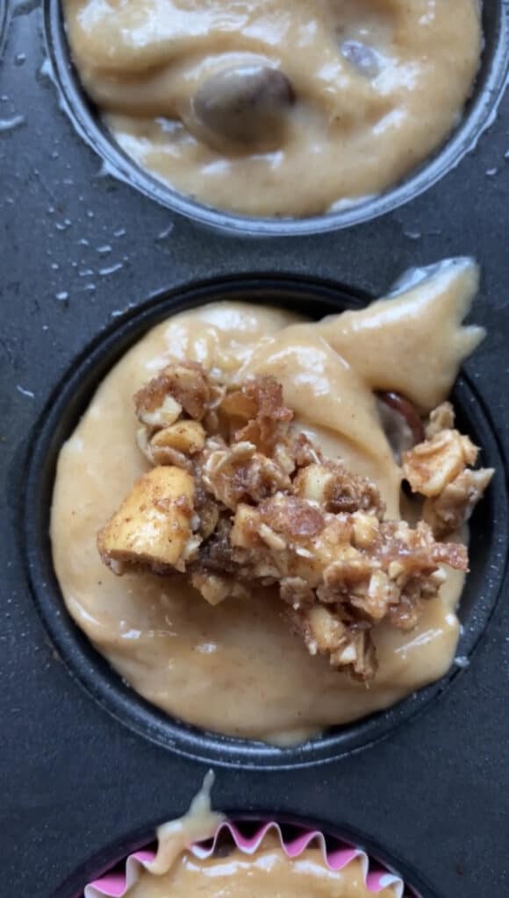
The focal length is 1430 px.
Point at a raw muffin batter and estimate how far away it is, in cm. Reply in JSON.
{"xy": [342, 422], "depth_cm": 20.1}
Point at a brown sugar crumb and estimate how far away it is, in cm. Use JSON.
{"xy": [287, 514], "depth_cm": 18.7}
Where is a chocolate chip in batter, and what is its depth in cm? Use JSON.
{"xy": [245, 106], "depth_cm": 20.2}
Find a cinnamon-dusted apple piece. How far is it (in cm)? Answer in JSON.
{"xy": [152, 524], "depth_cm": 18.7}
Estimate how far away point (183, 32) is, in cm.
20.4
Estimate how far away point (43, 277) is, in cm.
20.5
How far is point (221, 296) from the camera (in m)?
0.208
